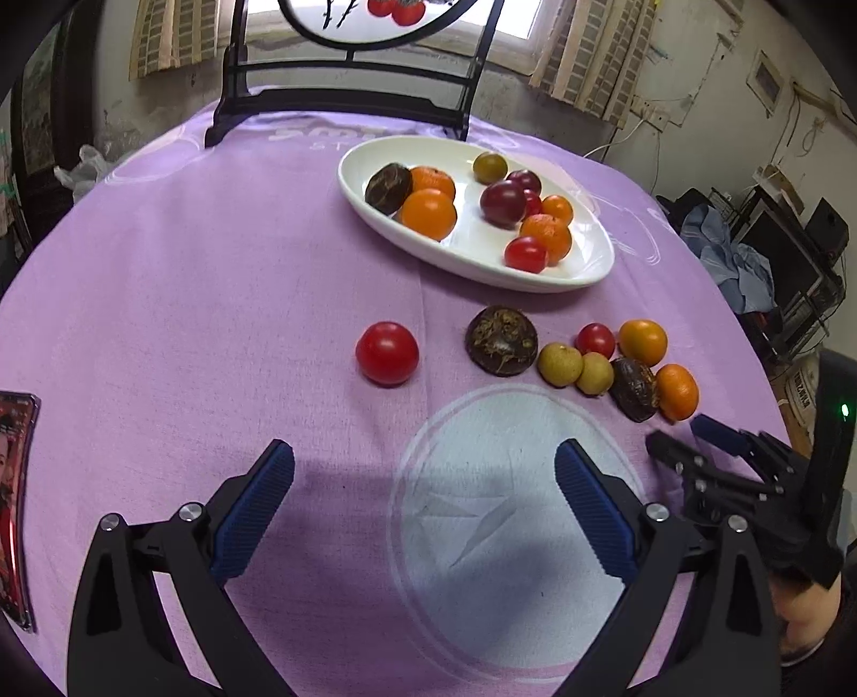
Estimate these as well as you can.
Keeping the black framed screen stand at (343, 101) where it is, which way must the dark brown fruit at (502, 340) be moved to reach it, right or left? Left
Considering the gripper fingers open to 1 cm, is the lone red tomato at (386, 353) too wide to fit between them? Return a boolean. True
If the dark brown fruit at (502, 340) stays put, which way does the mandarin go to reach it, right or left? Left
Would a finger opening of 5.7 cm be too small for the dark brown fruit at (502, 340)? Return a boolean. False
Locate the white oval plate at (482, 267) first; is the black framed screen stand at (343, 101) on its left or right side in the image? Left
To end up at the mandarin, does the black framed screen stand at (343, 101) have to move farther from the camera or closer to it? Closer
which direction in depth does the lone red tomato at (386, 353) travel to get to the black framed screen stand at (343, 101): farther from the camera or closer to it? Farther
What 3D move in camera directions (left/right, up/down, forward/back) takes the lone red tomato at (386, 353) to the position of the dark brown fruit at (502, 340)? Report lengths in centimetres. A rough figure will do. Right: 6 cm, then up: 1 cm, then forward: 2 cm
